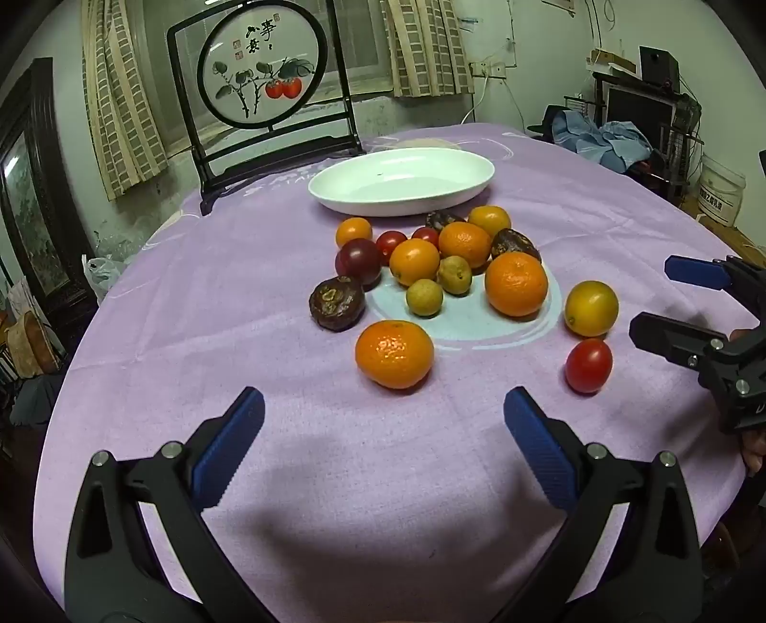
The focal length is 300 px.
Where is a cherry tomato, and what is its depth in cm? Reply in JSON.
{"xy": [589, 362], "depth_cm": 12.7}
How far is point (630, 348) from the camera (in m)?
0.149
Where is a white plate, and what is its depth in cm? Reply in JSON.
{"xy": [416, 180], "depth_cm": 41.4}
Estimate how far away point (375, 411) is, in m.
0.155
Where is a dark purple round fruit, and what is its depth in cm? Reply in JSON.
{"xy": [357, 258], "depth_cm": 22.5}
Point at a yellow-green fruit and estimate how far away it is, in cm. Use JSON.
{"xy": [424, 295], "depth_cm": 19.6}
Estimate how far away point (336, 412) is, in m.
0.158
